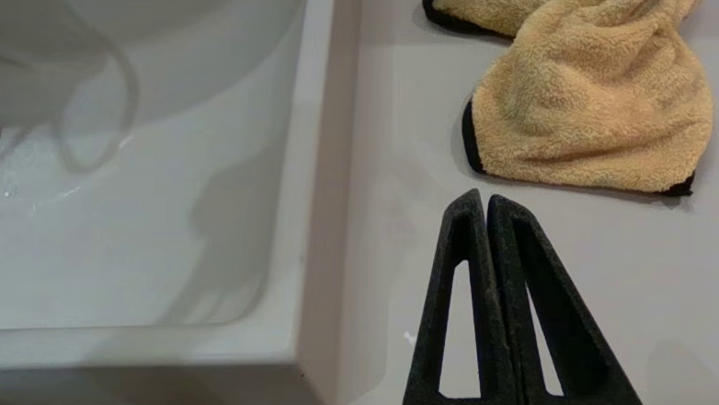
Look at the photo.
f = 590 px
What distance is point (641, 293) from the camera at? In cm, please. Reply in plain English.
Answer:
The camera sees point (641, 293) at a depth of 26.2 centimeters.
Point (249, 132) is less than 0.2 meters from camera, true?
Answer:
nope
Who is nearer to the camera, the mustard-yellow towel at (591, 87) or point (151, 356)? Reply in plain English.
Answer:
In the comparison between the mustard-yellow towel at (591, 87) and point (151, 356), the closer to the camera is point (151, 356).
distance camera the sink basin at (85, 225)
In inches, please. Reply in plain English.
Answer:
Seen from the camera, the sink basin at (85, 225) lies at a depth of 15.0 inches.
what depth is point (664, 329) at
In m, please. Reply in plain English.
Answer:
In camera coordinates, point (664, 329) has a depth of 0.250 meters.
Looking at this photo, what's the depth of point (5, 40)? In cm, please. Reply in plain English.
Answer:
Relative to the camera, point (5, 40) sits at a depth of 48.4 centimeters.
